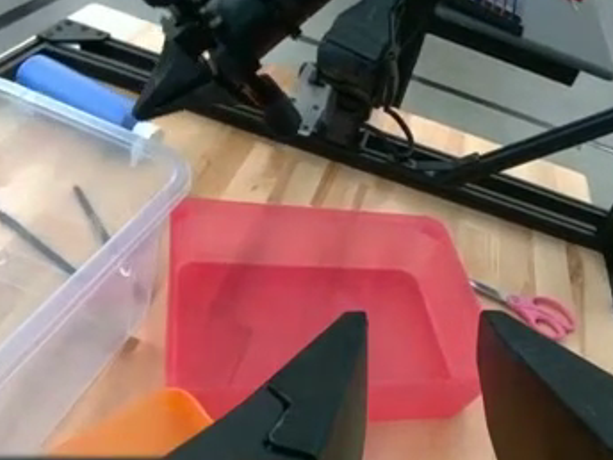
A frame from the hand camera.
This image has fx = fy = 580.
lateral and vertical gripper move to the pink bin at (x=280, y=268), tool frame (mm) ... 100 to the left and 164 down
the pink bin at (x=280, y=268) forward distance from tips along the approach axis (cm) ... 40.7
